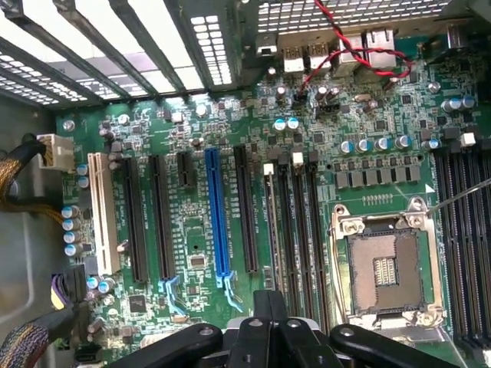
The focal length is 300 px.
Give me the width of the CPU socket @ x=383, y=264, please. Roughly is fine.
Something like 8 centimeters.

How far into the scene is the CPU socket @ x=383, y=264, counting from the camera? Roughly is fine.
Looks like 22 centimeters.

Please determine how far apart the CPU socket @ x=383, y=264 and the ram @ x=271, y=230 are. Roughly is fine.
The distance is about 8 centimeters.

